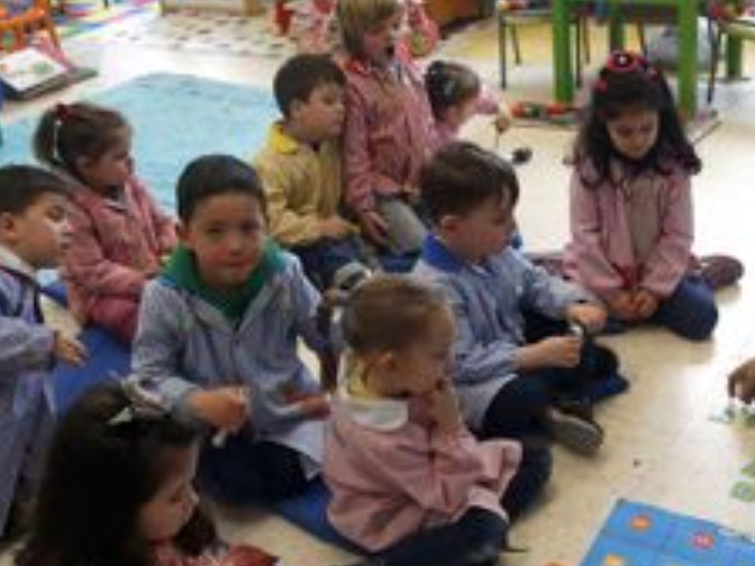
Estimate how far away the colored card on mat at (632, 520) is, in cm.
223.4
